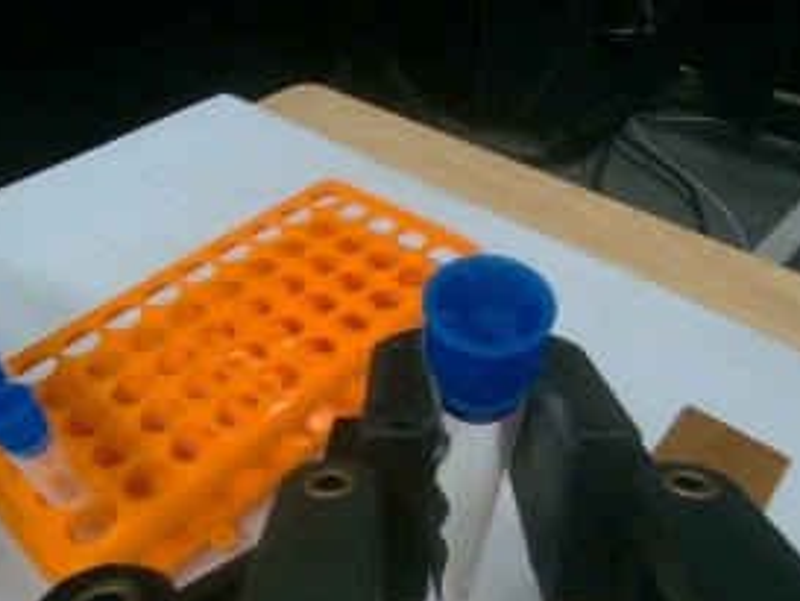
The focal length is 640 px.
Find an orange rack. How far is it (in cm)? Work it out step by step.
Position in the image: (197, 379)
Edges: (5, 520), (473, 247)
Size in the image = sqrt((473 - 5)**2 + (520 - 247)**2) = 542 px
Physical size ~ 24.1 cm
Depth = focal length * physical size / size in the image = 640 * 24.1 / 542 = 28.5 cm
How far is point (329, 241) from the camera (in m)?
0.344
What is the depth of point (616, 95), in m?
1.721
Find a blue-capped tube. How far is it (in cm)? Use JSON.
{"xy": [490, 303], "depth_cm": 7.1}
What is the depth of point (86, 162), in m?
0.512
